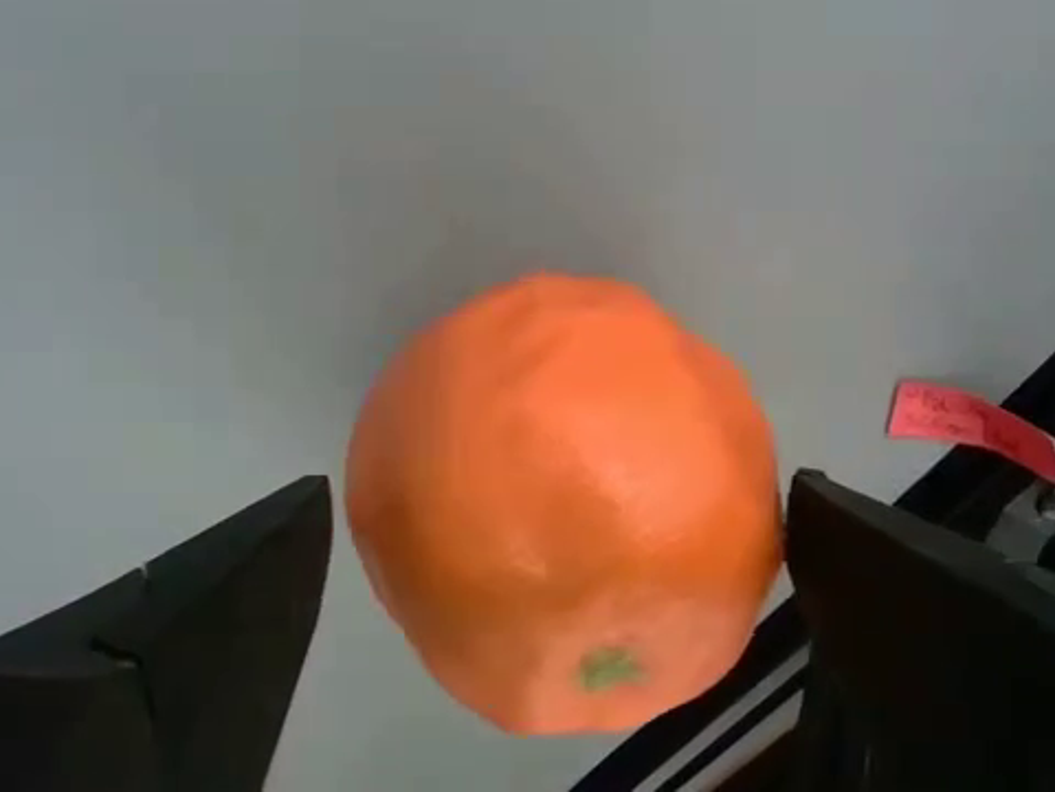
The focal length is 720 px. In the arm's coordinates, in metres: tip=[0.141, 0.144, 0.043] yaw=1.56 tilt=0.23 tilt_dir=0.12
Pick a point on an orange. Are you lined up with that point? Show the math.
Orange: at (563, 498)
Going straight down, the gripper lands at: (574, 511)
Gap right in the image ≈ -0.004 m
Gap up in the image ≈ 0.019 m
Image right, in the arm's axes = (cos(yaw), sin(yaw)) = (cos(1.56), sin(1.56)) = (0.011, 1.000)
Image up, in the arm's axes = (-sin(yaw), cos(yaw)) = (-1.000, 0.011)
Move = gap right · image right + gap up · image up = -0.004 · (0.011, 1.000) + 0.019 · (-1.000, 0.011) = (-0.019, -0.004) m
New position = tip + move = (0.141, 0.144) + (-0.019, -0.004) = (0.122, 0.140) m
Length of the move = √((-0.019)² + (-0.004)²) = 0.019 m
Lined up (within 0.02 m)? 0.019 < 0.02, so yes
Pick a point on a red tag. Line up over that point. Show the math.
Red tag: at (972, 423)
Going straight down, the gripper lands at: (574, 511)
Gap right in the image ≈ 0.097 m
Gap up in the image ≈ -0.020 m, after correcting for the viewing angle (in raw pixels, the point is above the landing spot)
Image right, in the arm's axes = (cos(yaw), sin(yaw)) = (cos(1.56), sin(1.56)) = (0.011, 1.000)
Image up, in the arm's axes = (-sin(yaw), cos(yaw)) = (-1.000, 0.011)
Move = gap right · image right + gap up · image up = 0.097 · (0.011, 1.000) + (-0.020) · (-1.000, 0.011) = (0.021, 0.097) m
New position = tip + move = (0.141, 0.144) + (0.021, 0.097) = (0.162, 0.241) m
Length of the move = √(0.021² + 0.097²) = 0.099 m
Lined up before the move (within 0.02 m)? 0.099 ≥ 0.02, so no
